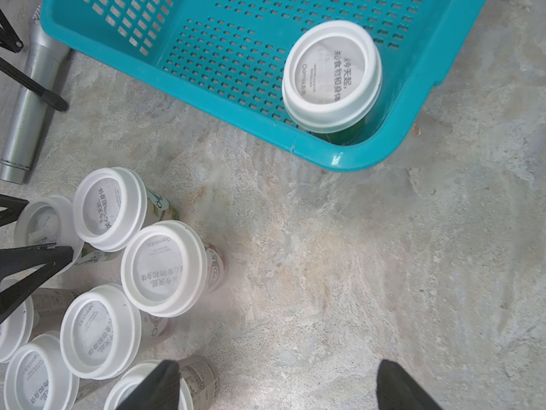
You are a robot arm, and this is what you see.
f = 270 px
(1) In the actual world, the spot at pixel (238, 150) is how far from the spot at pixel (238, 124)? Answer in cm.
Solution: Straight-line distance, the spot at pixel (238, 150) to the spot at pixel (238, 124): 12.3cm.
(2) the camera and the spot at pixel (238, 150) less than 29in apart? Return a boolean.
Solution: true
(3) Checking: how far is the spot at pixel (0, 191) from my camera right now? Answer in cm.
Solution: The spot at pixel (0, 191) is at a depth of 43.4cm.
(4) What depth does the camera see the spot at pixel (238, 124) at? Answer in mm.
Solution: The camera is separated from the spot at pixel (238, 124) by 178mm.
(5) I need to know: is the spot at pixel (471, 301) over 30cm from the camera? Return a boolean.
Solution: false
